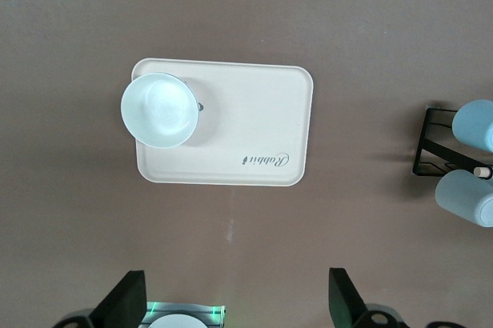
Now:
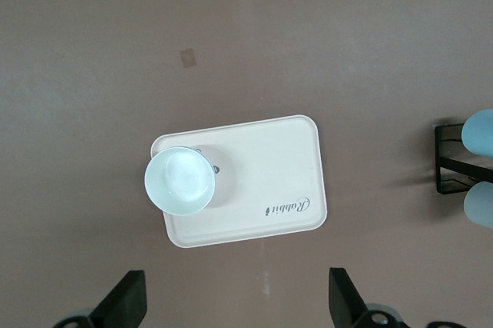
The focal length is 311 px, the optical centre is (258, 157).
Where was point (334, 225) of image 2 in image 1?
[307, 185]
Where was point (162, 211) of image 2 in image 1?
[135, 140]
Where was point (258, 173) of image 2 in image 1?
[243, 119]
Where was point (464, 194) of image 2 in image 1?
[438, 178]
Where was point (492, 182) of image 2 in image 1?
[471, 171]
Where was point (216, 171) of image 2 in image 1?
[200, 109]
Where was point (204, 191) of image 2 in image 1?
[183, 127]
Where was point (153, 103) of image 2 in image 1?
[142, 19]
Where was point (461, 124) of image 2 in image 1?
[453, 110]
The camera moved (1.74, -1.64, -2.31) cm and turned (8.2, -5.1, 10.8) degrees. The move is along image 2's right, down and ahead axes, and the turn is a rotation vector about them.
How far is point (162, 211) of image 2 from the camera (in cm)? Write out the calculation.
In image 1: (135, 140)
Lens distortion: small
Without the rotation = (135, 140) rotated by (-8.2, 5.1, -10.8) degrees = (168, 205)
Disparity in x = 168 - 162 = 6 px, too small to triangulate
Depth ≈ 59.4 cm
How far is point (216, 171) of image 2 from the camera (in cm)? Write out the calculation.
In image 1: (200, 109)
Lens distortion: small
Without the rotation = (200, 109) rotated by (-8.2, 5.1, -10.8) degrees = (225, 163)
Disparity in x = 225 - 216 = 9 px, too small to triangulate
Depth ≈ 58.0 cm
